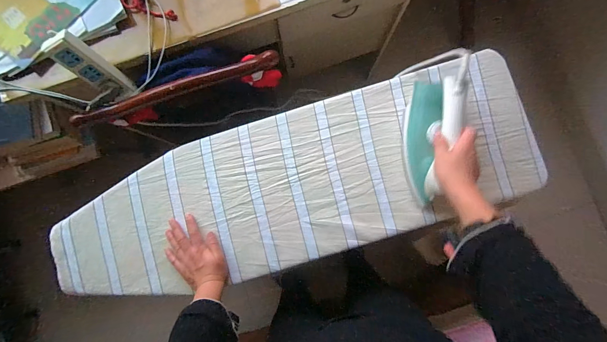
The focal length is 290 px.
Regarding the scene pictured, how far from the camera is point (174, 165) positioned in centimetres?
61.8

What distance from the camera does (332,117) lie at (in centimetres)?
60.0

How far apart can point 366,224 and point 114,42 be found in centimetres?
65.6

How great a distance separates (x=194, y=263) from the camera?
579 mm

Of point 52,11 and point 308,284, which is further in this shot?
point 308,284

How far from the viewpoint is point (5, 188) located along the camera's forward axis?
88.0 centimetres

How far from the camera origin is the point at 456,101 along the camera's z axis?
0.473m

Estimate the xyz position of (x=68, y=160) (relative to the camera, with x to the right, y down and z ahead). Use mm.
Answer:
(-711, -33, 875)

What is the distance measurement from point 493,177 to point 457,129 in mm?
190

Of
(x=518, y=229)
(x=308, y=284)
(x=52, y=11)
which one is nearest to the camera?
(x=518, y=229)

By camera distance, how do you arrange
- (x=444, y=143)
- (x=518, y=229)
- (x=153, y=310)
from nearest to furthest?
(x=518, y=229), (x=444, y=143), (x=153, y=310)

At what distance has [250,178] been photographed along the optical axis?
60.2cm

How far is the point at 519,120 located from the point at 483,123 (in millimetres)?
69

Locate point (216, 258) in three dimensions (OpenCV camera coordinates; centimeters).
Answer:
(-17.5, 17.4, 57.8)

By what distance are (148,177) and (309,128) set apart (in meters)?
0.361

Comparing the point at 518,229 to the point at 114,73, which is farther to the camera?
the point at 114,73

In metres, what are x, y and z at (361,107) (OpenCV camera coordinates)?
(0.120, -0.131, 0.598)

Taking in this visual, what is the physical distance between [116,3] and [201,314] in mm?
634

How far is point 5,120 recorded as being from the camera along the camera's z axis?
76.7cm

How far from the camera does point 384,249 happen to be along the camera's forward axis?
0.896 m

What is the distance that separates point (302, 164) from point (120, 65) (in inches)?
17.45

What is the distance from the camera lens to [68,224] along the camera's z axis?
25.55 inches

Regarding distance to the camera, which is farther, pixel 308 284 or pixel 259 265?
pixel 308 284
